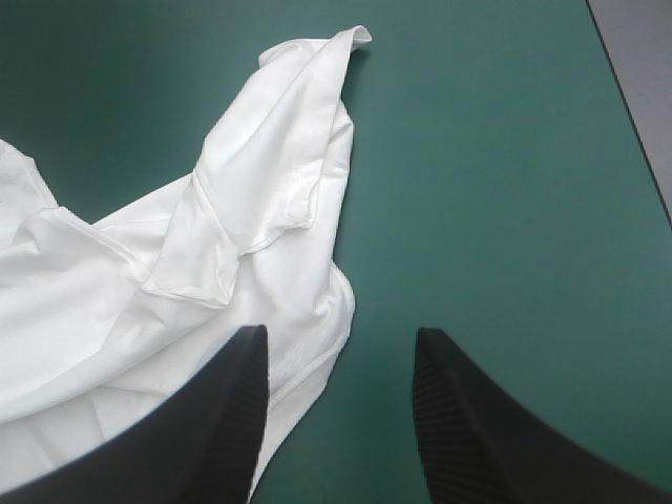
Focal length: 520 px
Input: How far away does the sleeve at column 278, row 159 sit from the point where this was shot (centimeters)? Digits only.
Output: 38.1
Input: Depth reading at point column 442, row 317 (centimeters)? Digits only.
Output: 36.6
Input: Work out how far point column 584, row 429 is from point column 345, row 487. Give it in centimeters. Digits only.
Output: 16.0
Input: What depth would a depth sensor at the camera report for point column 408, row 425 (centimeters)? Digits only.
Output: 35.0
